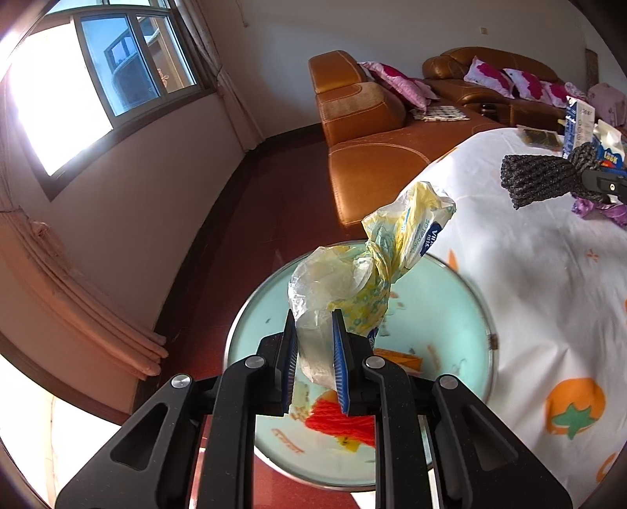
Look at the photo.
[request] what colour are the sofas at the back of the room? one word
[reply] brown
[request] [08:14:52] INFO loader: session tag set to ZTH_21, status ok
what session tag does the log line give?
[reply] the session tag is ZTH_21.
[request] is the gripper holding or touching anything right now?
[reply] yes, it has a crumpled, partly clear plastic wrapper between its jaws.
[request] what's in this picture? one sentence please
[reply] a gripper's view of a living room, with a crumpled plastic wrapper at its jaws, a round pale green surface below, a table with a patterned cloth, and leather sofas by the far wall.
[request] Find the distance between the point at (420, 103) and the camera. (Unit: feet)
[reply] 3.6
